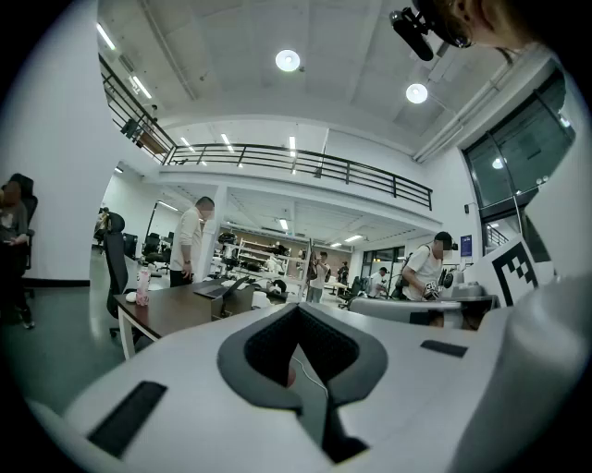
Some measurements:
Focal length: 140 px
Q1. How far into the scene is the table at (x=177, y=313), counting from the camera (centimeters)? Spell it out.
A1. Forty-nine centimetres.

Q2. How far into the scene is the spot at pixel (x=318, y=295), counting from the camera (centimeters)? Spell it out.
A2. Three hundred twenty-six centimetres.

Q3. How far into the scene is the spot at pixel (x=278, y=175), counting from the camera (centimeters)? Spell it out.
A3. Two hundred sixty-five centimetres.

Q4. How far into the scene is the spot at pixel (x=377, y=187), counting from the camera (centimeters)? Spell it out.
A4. Two hundred ninety-six centimetres.

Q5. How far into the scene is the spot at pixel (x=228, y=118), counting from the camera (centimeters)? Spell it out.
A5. Three hundred thirty centimetres.

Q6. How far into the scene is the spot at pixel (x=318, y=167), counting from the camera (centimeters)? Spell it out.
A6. Two hundred ninety-nine centimetres.

